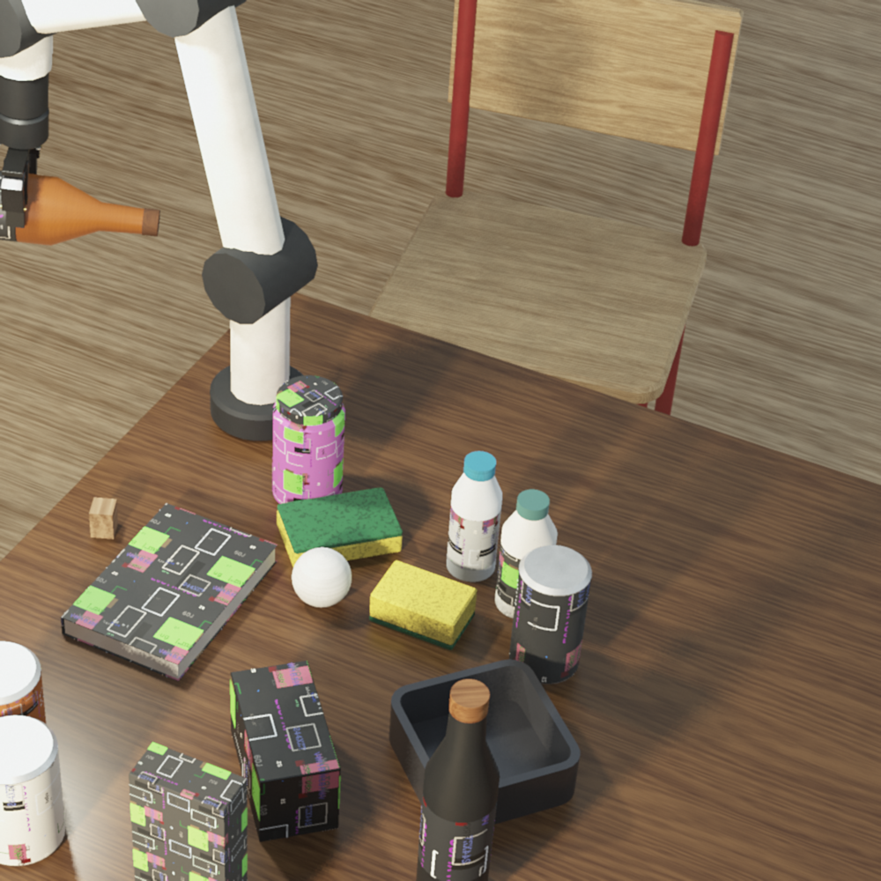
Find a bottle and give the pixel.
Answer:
(475, 520)

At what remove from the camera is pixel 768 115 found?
170.39 inches

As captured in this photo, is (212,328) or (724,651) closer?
(724,651)

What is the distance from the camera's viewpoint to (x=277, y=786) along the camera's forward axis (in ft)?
5.432

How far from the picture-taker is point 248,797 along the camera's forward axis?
1.727 m

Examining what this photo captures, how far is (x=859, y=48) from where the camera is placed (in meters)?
4.592

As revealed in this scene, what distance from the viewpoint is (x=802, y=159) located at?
13.763 ft

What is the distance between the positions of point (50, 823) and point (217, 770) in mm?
218

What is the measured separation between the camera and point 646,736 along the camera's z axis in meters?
1.816

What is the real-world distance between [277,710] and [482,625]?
27.7 centimetres

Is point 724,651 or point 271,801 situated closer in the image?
point 271,801

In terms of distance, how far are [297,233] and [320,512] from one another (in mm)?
286

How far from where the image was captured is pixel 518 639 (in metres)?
1.838

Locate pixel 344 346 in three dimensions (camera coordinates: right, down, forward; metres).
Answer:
(-0.109, -0.106, 2.247)

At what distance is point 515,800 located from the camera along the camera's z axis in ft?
5.631

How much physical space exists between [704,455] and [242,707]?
65.6 centimetres

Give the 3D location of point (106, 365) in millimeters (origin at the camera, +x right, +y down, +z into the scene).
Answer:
(-588, -132, 3509)

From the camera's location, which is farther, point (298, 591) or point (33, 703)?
point (298, 591)

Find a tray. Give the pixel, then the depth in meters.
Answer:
(513, 736), 1.803 meters
